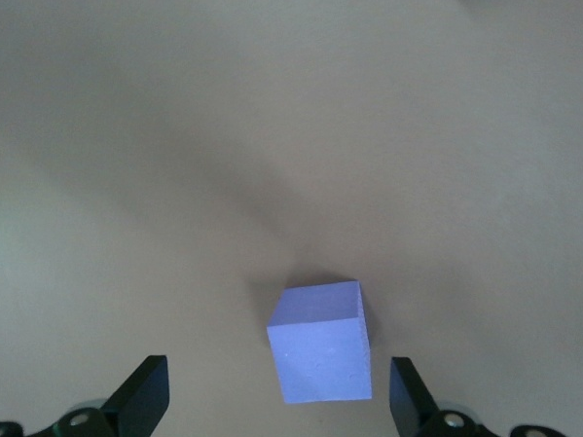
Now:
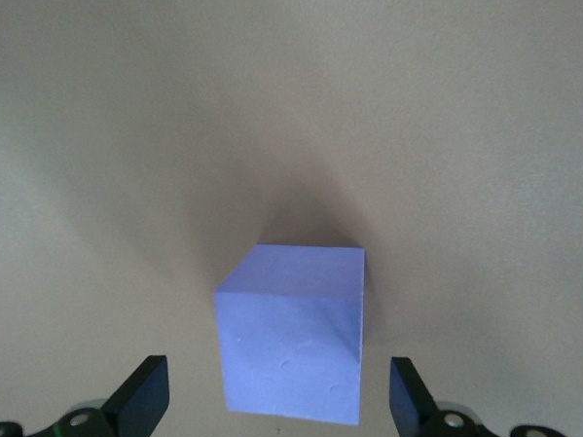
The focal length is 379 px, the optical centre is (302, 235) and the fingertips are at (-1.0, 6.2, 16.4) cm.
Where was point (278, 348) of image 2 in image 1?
[312, 356]
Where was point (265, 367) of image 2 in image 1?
[306, 370]
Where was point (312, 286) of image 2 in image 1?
[327, 313]
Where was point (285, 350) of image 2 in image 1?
[317, 357]
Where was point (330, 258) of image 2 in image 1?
[336, 291]
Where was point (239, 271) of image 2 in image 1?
[279, 310]
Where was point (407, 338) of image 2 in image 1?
[402, 338]
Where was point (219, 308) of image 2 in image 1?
[271, 336]
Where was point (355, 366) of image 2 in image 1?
[361, 360]
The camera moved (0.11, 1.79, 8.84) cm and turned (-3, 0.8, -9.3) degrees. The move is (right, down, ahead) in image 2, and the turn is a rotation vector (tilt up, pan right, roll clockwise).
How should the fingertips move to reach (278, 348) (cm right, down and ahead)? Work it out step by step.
Same point in image 1: (312, 356)
Lens distortion: small
Without the rotation = (312, 356) rotated by (3, -0.8, 9.3) degrees = (289, 334)
Parallax in y = 334 − 348 = -14 px
Pixels from centre = 334 − 235 = 99 px
Depth = (focal length × move down − pixels from centre × move ahead) / parallax = (379 × 1.79 − 99 × 8.84) / (-14) = (678.41 − 875.16) / (-14) = -196.75 / (-14) = 14.1 cm
Right of the camera = (x − centre x) × depth / focal length = (278 − 302) × 14.1 / 379 = -0.9 cm
Down from the camera = (y − centre y) × depth / focal length = (348 − 235) × 14.1 / 379 = 4.2 cm
Offset = (right, down, depth) − fingertips = (-0.9, 4.2, 14.1) − (-1.0, 6.2, 16.4) = (0.1, -2.0, -2.3) cm
Between the fingers? no
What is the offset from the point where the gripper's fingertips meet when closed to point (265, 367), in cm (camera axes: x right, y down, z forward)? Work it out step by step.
Same point in image 1: (306, 370)
Lens distortion: small
Without the rotation = (306, 370) rotated by (3, -0.8, 9.3) degrees = (281, 347)
Parallax in y = 347 − 367 = -20 px
Pixels from centre = 347 − 235 = 112 px
Depth = (focal length × move down − pixels from centre × move ahead) / parallax = (379 × 1.79 − 112 × 8.84) / (-20) = (678.41 − 990.08) / (-20) = -311.67 / (-20) = 15.6 cm
Right of the camera = (x − centre x) × depth / focal length = (265 − 302) × 15.6 / 379 = -1.5 cm
Down from the camera = (y − centre y) × depth / focal length = (367 − 235) × 15.6 / 379 = 5.4 cm
Offset = (right, down, depth) − fingertips = (-1.5, 5.4, 15.6) − (-1.0, 6.2, 16.4) = (-0.5, -0.8, -0.8) cm
Between the fingers? yes
